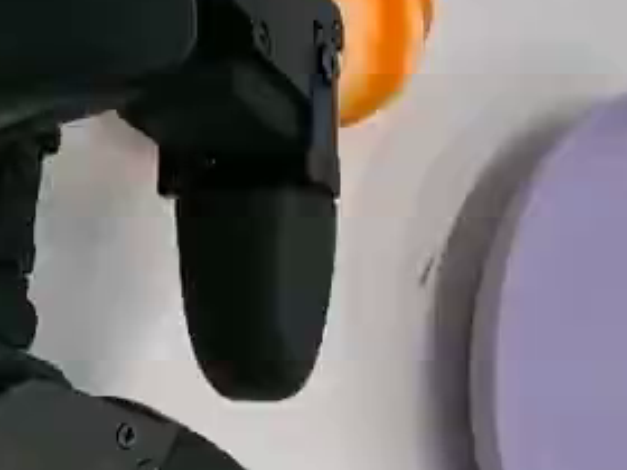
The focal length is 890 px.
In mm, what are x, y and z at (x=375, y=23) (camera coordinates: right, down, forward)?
(14, -50, 214)

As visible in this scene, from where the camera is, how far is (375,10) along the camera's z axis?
21.4cm

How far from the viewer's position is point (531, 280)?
283 millimetres

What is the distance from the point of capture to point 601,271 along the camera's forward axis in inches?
12.00

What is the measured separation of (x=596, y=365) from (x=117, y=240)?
0.172m

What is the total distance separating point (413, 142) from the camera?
266 mm

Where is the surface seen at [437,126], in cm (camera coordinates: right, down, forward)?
(3.6, -3.2, 27.3)

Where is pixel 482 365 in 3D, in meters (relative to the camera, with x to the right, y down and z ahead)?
(0.045, 0.036, 0.247)

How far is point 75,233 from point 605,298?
0.185 m

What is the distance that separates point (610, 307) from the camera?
30.6cm

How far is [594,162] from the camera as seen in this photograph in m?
0.303

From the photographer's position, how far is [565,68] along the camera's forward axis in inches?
12.25

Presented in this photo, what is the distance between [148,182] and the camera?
0.214 m

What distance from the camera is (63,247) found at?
19.9cm

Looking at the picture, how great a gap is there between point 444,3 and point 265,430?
0.471 feet

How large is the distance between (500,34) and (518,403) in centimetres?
11.7
